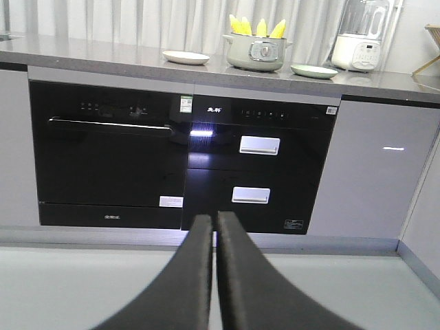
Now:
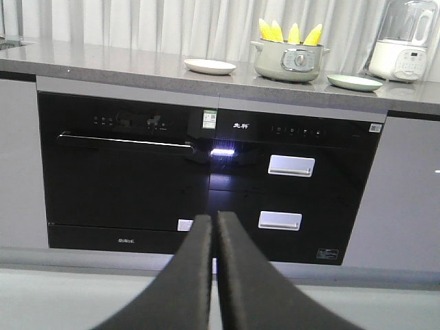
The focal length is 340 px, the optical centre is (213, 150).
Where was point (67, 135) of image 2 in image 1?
[56, 119]
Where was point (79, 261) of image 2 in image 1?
[69, 237]
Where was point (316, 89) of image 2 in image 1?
[280, 77]
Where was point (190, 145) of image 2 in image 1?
[169, 127]
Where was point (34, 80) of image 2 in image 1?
[26, 70]
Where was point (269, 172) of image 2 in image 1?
[240, 151]
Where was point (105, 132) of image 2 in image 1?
[92, 116]
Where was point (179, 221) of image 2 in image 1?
[161, 197]
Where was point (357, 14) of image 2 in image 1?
[320, 10]
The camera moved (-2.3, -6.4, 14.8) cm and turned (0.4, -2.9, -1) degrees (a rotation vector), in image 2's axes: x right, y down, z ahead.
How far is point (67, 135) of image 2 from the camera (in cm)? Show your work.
Match in image 1: (56, 119)
Lens distortion: small
Without the rotation = (56, 119) rotated by (-0.4, 2.9, 1) degrees = (77, 120)
Disparity in y = 120 − 135 = -15 px
Pixels from centre = 120 − 150 = -30 px
Depth = (focal length × move down − pixels from centre × move ahead) ÷ disparity = (340 × (-6.4) − (-30) × 14.8) ÷ (-15) = (-2176 − (-444)) ÷ (-15) = -1732 ÷ (-15) = 115.5 cm
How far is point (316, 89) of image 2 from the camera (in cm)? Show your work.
Match in image 1: (280, 77)
Lens distortion: small
Without the rotation = (280, 77) rotated by (-0.4, 2.9, 1) degrees = (299, 80)
Disparity in x = 299 − 316 = -17 px
Pixels from centre = 299 − 213 = 86 px
Depth = (focal length × move right − pixels from centre × move ahead) ÷ disparity = (340 × (-2.3) − 86 × 14.8) ÷ (-17) = (-782 − 1272.8) ÷ (-17) = -2054.8 ÷ (-17) = 120.9 cm
